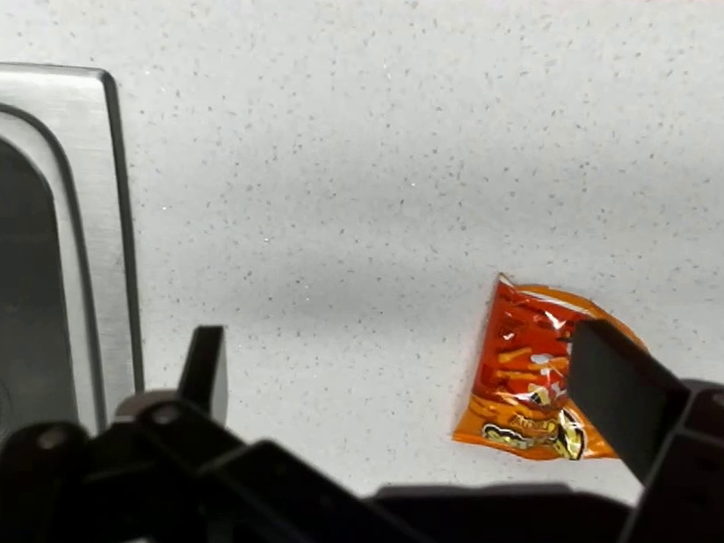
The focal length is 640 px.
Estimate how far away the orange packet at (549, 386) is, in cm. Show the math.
Physical size: about 10.5 cm
Edges: (530, 458), (574, 295)
Size in pixels = sqrt((574 - 530)^2 + (458 - 295)^2) = 169 px
Distance = focal length * physical size / size in pixels = 640 * 10.5 / 169 = 39.8 cm
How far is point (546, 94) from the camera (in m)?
0.358
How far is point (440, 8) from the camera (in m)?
0.346
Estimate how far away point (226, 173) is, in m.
0.387
